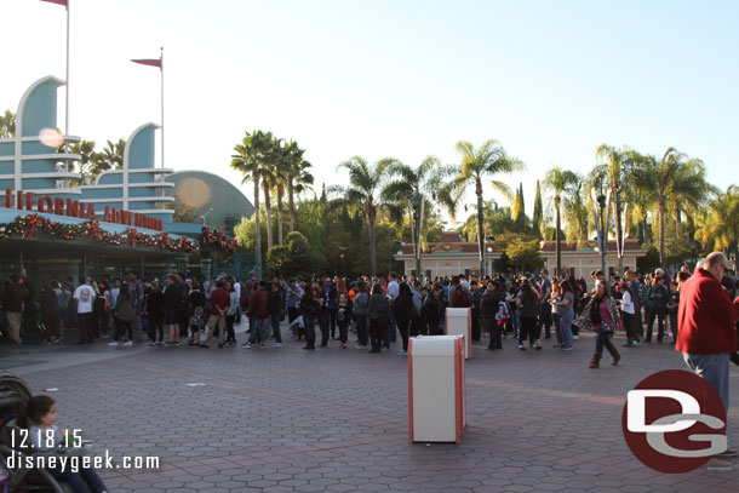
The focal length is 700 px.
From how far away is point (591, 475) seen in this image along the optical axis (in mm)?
5938

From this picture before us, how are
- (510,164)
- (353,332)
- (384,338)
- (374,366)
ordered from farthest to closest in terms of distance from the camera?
(510,164) > (353,332) > (384,338) > (374,366)

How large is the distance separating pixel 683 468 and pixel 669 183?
133 feet

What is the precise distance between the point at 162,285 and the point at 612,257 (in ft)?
143

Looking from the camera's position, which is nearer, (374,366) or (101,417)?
(101,417)

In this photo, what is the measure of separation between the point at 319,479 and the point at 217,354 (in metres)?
10.8

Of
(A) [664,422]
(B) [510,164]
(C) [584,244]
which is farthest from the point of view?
(C) [584,244]

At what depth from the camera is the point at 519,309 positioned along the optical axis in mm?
17000

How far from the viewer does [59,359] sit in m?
15.3

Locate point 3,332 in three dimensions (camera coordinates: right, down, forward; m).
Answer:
(-10.34, 2.43, 19.81)

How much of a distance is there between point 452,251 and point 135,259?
3726 cm

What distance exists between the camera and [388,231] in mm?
69375

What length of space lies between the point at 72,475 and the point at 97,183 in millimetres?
31698

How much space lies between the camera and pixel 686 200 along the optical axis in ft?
145

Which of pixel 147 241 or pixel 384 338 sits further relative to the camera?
pixel 147 241

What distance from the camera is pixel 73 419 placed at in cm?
855

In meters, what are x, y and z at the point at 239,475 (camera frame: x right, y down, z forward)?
(-1.13, 1.98, 6.07)

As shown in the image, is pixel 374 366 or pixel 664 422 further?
pixel 374 366

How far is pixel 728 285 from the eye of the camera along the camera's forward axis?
51.5ft

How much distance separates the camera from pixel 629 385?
10625 mm

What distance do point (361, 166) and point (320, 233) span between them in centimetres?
1907

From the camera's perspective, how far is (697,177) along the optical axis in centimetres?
4384

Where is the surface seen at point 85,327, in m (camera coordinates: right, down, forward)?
(-7.65, 2.19, 18.92)
